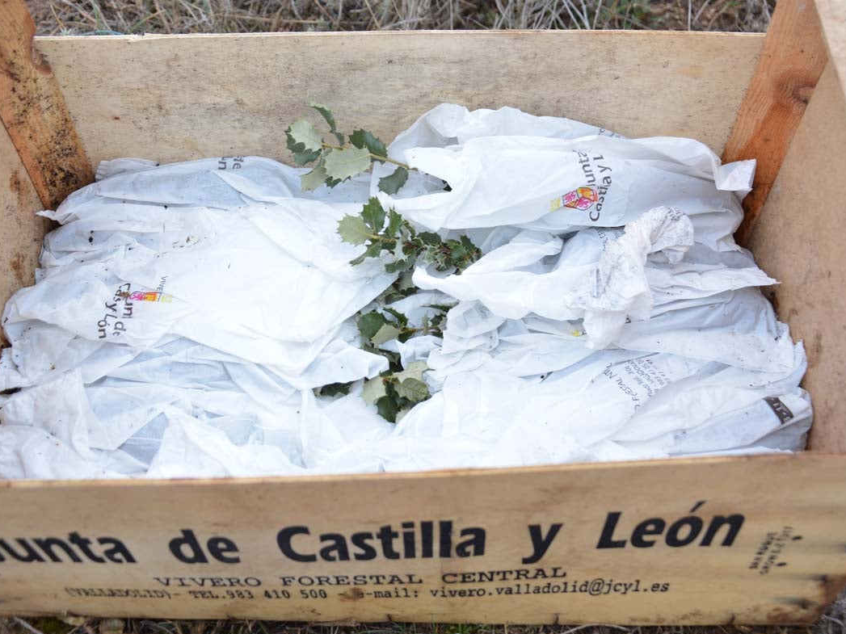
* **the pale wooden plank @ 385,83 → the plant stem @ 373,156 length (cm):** 5.6
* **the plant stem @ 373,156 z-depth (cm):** 78.5
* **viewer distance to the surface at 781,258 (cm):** 75.2
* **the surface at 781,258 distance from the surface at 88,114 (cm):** 48.6
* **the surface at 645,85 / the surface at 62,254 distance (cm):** 42.0
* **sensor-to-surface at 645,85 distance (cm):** 79.3
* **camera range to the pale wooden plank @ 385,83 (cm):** 80.1
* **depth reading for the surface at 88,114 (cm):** 81.5
